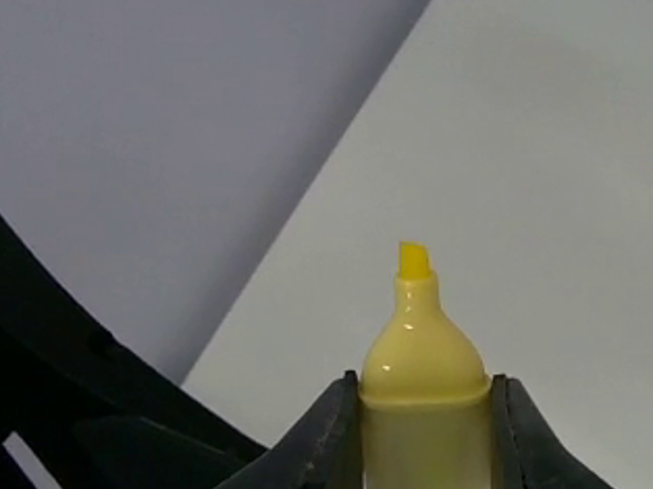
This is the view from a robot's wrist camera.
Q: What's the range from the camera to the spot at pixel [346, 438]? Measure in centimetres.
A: In camera coordinates, the spot at pixel [346, 438] has a depth of 11.6 centimetres.
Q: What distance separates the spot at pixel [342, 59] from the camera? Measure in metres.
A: The spot at pixel [342, 59] appears at a camera distance of 0.629 metres.
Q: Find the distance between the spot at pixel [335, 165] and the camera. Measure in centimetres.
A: The range from the camera to the spot at pixel [335, 165] is 61.3 centimetres.
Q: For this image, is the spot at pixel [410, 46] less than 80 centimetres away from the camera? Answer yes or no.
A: Yes
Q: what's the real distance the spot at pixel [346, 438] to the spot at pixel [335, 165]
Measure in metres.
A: The distance from the spot at pixel [346, 438] to the spot at pixel [335, 165] is 0.504 metres.
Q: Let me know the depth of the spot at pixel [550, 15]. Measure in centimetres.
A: The z-distance from the camera to the spot at pixel [550, 15] is 51.4 centimetres.
